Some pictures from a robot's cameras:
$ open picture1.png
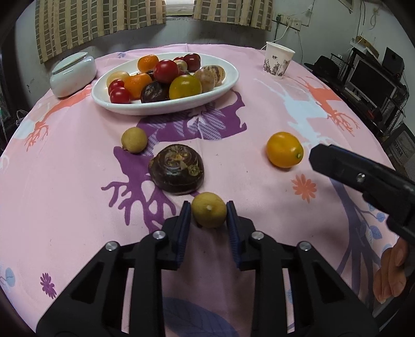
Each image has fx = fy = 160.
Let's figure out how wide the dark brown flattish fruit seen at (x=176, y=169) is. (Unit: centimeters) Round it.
My estimate is 4 centimeters.
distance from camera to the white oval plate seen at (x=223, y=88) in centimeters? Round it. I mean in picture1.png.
Its depth is about 18 centimeters.
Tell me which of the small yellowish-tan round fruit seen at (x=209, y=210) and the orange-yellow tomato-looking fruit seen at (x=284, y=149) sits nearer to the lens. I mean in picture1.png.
It's the small yellowish-tan round fruit.
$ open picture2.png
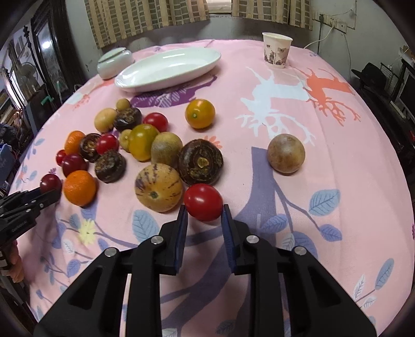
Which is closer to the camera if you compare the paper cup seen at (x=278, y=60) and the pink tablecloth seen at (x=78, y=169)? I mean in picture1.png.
I'd say the pink tablecloth.
